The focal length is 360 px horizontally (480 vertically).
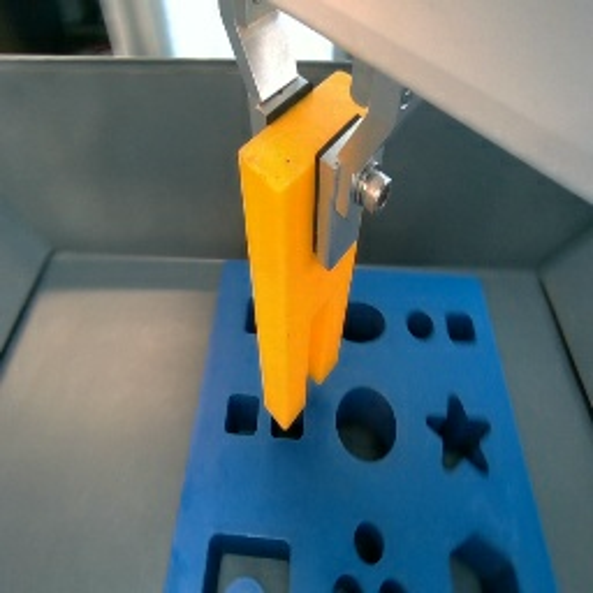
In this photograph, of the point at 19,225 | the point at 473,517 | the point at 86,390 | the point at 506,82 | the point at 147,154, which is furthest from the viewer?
the point at 19,225

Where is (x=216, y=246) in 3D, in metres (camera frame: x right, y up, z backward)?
(-0.078, 0.040, -0.386)

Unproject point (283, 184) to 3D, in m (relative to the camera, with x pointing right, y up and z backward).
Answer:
(-0.002, 0.027, -0.118)

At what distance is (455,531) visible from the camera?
0.222 m

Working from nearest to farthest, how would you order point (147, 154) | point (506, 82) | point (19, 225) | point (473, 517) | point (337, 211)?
1. point (506, 82)
2. point (337, 211)
3. point (473, 517)
4. point (147, 154)
5. point (19, 225)

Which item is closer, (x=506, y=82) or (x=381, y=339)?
(x=506, y=82)

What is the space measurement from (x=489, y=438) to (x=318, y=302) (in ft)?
0.525

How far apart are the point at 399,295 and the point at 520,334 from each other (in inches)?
5.51

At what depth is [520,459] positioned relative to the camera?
9.55 inches

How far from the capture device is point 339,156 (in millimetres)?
118

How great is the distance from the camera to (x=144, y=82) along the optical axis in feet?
1.017

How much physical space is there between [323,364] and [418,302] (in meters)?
0.118

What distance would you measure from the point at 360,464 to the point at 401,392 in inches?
2.10

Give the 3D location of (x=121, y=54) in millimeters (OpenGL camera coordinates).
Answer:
(-168, 182, -358)

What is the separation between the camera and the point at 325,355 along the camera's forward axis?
8.82 inches

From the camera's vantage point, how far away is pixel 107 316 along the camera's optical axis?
0.359 meters

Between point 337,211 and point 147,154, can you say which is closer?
point 337,211

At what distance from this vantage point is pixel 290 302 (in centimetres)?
15.9

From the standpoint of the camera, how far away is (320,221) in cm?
13.5

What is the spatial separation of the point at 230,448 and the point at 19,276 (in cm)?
27.9

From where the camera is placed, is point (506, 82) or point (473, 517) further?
point (473, 517)

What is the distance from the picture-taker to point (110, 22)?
1.141 ft
